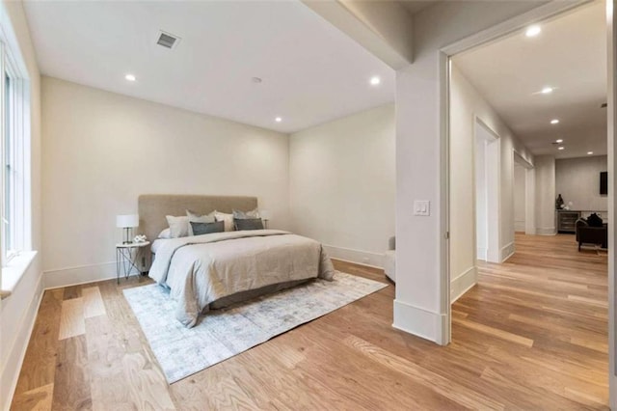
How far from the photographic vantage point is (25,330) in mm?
2049

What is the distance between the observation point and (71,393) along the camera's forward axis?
158 centimetres

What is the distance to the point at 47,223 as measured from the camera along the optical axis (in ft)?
11.1

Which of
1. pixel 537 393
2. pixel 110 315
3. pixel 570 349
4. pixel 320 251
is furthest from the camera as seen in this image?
pixel 320 251

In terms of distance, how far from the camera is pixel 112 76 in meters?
3.36

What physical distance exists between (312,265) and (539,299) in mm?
2648

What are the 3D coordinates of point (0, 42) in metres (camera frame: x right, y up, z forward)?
(-2.19, 1.16, 1.88)

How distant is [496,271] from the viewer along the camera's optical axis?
4180mm

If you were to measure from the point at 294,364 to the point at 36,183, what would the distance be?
3.45 metres

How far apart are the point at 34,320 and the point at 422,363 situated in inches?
133

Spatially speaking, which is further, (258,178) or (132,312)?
(258,178)

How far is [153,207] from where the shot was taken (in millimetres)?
4145

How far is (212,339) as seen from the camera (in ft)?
7.18

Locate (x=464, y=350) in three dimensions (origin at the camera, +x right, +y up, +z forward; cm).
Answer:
(118, -110, 200)

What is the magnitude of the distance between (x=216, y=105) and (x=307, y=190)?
7.96ft

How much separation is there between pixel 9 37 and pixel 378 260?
480 cm

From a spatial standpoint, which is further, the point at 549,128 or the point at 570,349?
the point at 549,128

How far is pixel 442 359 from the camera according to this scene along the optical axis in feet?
6.22

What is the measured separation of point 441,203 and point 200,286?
2.31 meters

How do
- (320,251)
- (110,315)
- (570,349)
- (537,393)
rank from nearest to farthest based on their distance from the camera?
1. (537,393)
2. (570,349)
3. (110,315)
4. (320,251)

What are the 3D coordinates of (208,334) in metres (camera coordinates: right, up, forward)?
(-0.86, -1.10, 2.27)

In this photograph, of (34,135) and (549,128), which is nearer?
(34,135)

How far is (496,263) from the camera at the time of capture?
4641 millimetres
